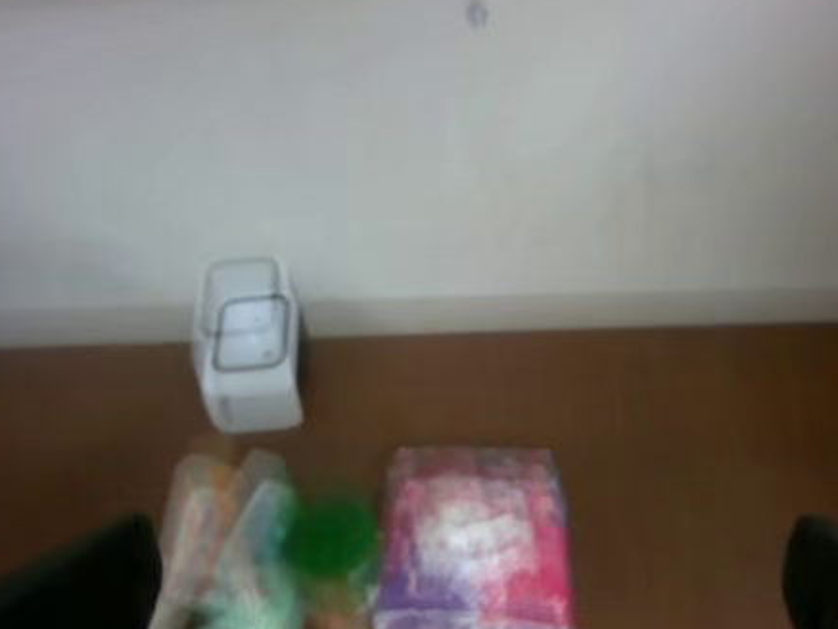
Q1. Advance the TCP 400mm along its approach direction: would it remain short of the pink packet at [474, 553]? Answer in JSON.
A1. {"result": false}

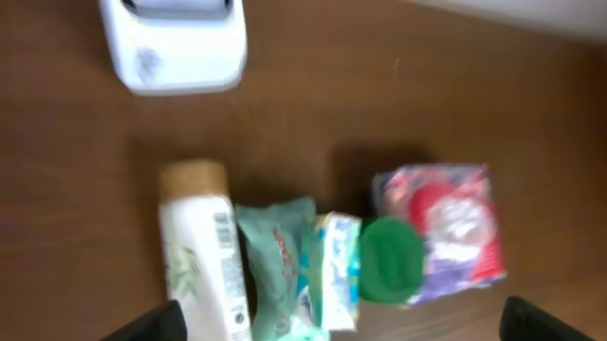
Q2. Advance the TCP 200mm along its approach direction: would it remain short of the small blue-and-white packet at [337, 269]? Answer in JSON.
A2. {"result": false}

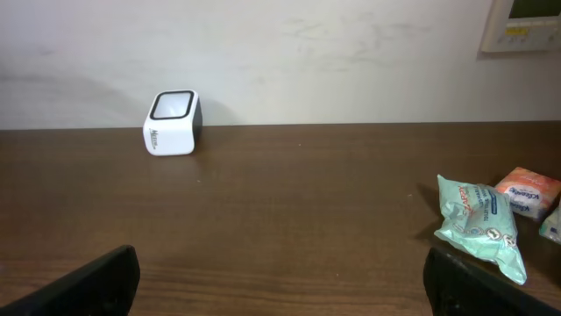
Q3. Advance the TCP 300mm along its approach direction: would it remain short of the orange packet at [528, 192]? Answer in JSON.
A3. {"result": false}

